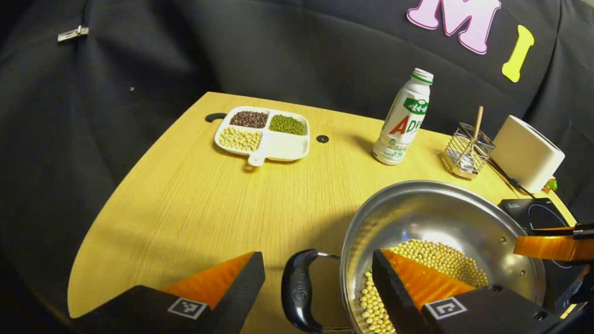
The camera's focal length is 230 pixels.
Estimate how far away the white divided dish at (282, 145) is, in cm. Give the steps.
True span ≈ 16.5 cm
Edge pixels: (216, 131), (309, 143)
Apparent span = √((309 - 216)² + (143 - 131)²) = 94 px
Depth = focal length × true span / apparent span = 230 × 16.5 / 94 = 40.4 cm
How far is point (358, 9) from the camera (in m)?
0.486
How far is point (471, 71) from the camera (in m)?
0.629
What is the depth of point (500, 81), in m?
0.659
